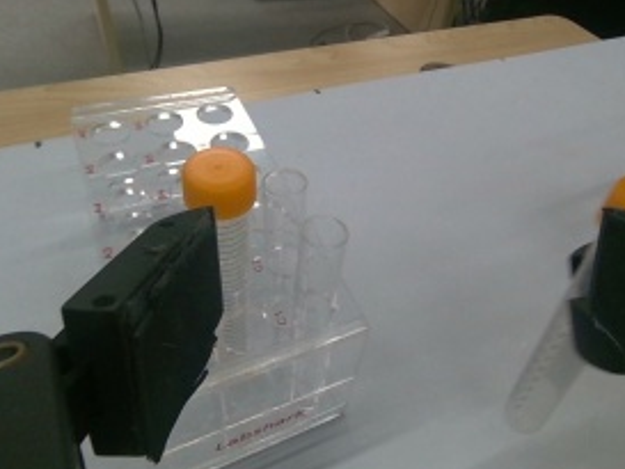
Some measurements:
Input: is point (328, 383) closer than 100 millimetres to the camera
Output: no
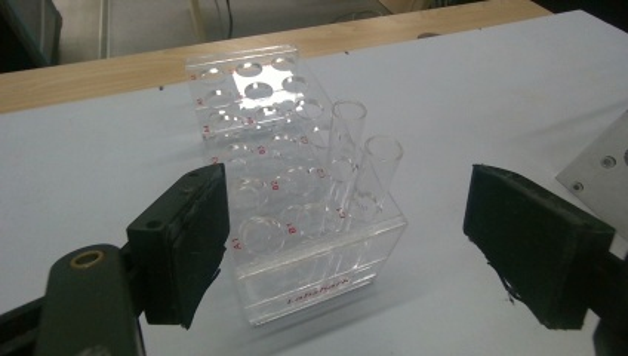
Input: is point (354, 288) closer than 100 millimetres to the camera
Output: no
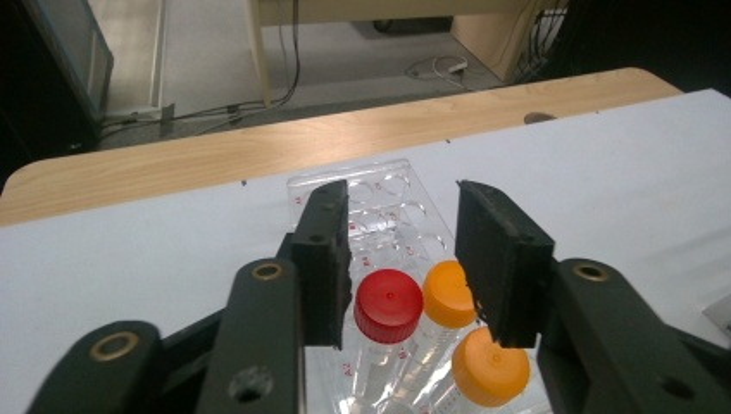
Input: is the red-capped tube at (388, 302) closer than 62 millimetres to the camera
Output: no
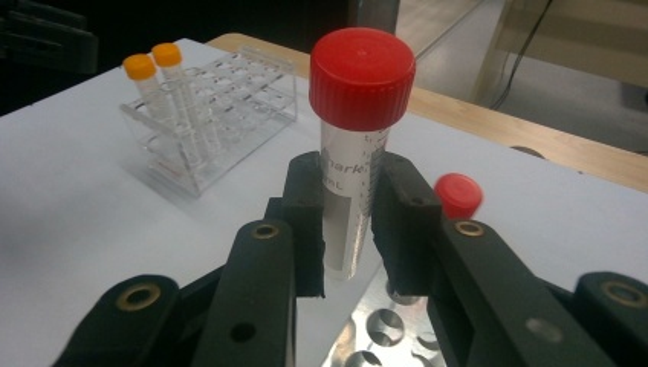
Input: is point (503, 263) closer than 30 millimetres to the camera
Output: no
